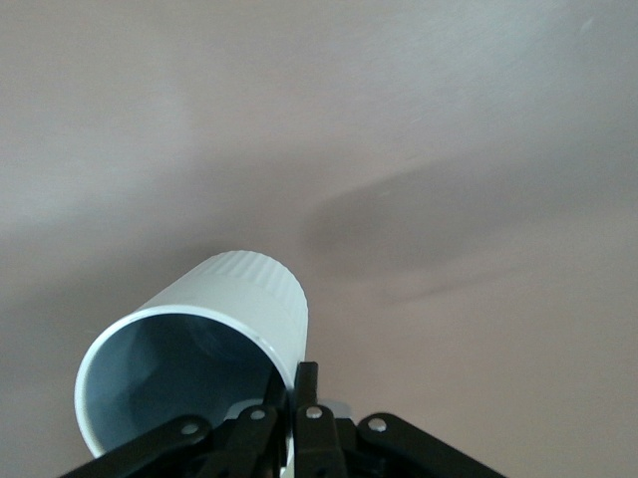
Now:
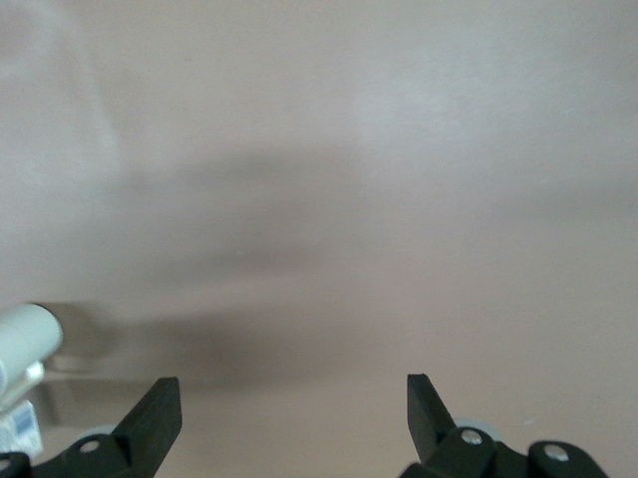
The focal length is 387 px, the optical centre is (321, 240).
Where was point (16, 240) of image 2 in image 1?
[66, 241]
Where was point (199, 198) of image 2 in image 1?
[325, 121]
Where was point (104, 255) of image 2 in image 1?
[192, 238]
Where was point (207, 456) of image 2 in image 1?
out of view
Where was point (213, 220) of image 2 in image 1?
[350, 151]
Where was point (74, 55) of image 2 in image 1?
out of view
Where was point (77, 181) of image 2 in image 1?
[137, 134]
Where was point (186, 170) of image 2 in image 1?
[300, 80]
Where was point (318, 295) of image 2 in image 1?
[519, 236]
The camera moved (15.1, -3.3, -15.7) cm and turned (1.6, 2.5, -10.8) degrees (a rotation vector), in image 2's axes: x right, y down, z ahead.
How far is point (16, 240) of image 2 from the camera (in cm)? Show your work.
Same point in image 1: (66, 241)
Lens distortion: small
Corrected for the turn = (66, 241) rotated by (-1.6, -2.5, 10.8) degrees = (45, 201)
Parallax in y = 201 - 240 = -39 px
Pixels from centre = 201 - 240 = -39 px
Depth = (focal length · move down - pixels from centre · move ahead) / parallax = (387 · (-3.3) - (-39) · (-15.7)) / (-39) = (-1277.1 - 612.3) / (-39) = -1889.4 / (-39) = 48.4 cm
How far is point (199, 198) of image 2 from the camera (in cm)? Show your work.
Same point in image 1: (325, 121)
Lens distortion: small
Corrected for the turn = (325, 121) rotated by (-1.6, -2.5, 10.8) degrees = (329, 134)
Parallax in x = 329 - 199 = 130 px
Pixels from centre = 329 - 321 = 8 px
Depth = (focal length · move right - pixels from centre · move ahead) / parallax = (387 · 15.1 - 8 · (-15.7)) / 130 = (5843.7 - (-125.6)) / 130 = 5969.3 / 130 = 45.9 cm
